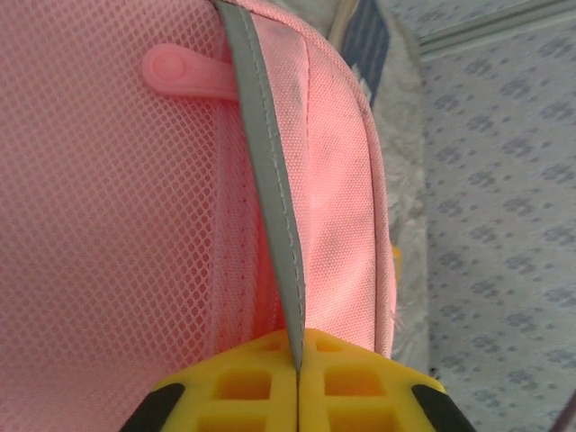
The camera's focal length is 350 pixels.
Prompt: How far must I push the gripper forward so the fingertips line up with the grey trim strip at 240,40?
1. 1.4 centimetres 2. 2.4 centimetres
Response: 2. 2.4 centimetres

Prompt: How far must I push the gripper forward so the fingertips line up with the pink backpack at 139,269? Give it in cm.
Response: 0.5 centimetres

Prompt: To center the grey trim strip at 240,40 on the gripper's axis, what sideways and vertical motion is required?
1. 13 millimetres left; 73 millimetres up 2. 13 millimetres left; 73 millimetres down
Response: 1. 13 millimetres left; 73 millimetres up

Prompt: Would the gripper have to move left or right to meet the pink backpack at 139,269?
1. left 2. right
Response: 1. left

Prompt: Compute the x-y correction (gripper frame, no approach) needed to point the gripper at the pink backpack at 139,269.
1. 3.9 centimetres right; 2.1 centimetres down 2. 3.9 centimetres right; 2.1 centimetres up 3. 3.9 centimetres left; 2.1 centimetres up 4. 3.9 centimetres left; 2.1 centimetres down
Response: 3. 3.9 centimetres left; 2.1 centimetres up

